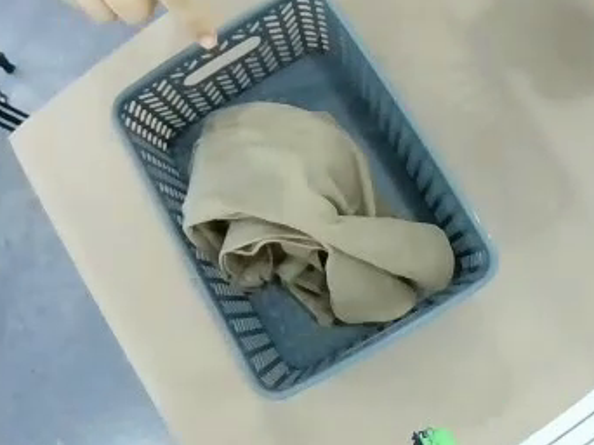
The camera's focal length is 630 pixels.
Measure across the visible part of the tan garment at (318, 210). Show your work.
Physical span ≈ 16.0 cm
Endpoints: (240, 286), (366, 164)
Span in the image = √((366 − 240)² + (286 − 164)²) = 175 px
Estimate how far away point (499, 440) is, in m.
0.561
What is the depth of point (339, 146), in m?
0.520
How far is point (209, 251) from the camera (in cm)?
56.2
